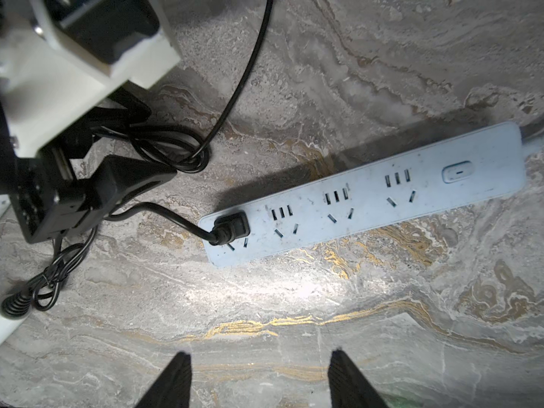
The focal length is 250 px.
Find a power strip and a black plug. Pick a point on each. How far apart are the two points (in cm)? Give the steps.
Power strip: at (468, 169), depth ≈ 16.6 cm
Black plug: at (231, 227), depth ≈ 19.4 cm
Offset across the image ≈ 16.2 cm
Depth offset = 19.4 - 16.6 = 2.8 cm
Distance = √(offset across the image² + depth offset²) = √(16.2² + 2.8²) = 16.4 cm
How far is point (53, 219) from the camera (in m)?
0.144
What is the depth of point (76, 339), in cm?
29.7
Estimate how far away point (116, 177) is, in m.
0.149
